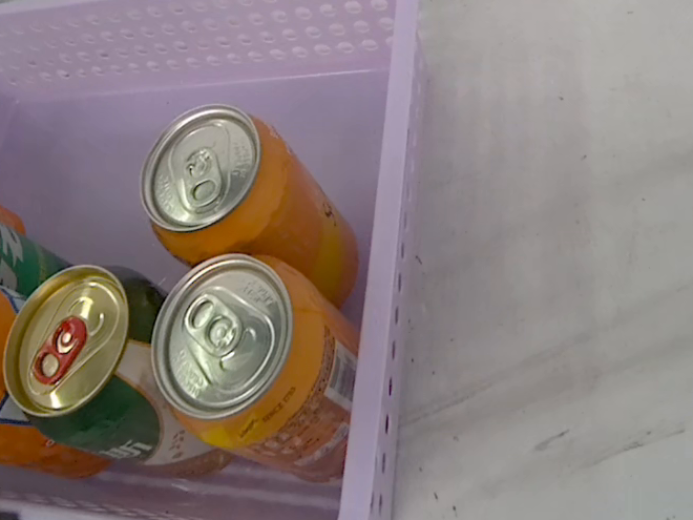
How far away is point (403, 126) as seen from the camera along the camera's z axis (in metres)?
0.297

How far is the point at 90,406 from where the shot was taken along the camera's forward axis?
0.268 metres

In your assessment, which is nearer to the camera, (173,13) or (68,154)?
(173,13)

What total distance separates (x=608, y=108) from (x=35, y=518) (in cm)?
31.1

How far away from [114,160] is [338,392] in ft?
0.848

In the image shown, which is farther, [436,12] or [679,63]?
[436,12]

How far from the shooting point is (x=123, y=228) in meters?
0.435

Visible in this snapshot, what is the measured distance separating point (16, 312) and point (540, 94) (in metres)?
0.273

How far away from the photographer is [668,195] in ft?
1.091

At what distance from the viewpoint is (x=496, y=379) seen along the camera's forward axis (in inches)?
13.11

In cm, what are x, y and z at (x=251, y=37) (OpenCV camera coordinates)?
(-5.6, -12.4, 40.6)

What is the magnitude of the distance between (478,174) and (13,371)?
0.230m

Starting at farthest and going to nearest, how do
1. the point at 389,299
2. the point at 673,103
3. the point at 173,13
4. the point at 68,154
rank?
the point at 68,154
the point at 173,13
the point at 673,103
the point at 389,299

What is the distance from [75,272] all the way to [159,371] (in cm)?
6.1

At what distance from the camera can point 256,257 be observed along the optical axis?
262 millimetres

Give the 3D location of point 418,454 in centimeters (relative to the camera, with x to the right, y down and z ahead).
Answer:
(3.3, 7.9, 33.5)

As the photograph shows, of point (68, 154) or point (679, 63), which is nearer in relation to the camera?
point (679, 63)

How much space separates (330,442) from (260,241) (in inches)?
3.05

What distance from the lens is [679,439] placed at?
30.1 centimetres

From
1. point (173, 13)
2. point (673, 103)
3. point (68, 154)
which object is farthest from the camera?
point (68, 154)

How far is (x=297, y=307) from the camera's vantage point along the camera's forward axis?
25.1 centimetres

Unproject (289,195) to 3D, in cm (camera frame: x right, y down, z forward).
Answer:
(-2.3, -2.6, 28.6)

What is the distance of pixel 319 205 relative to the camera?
31.9 centimetres
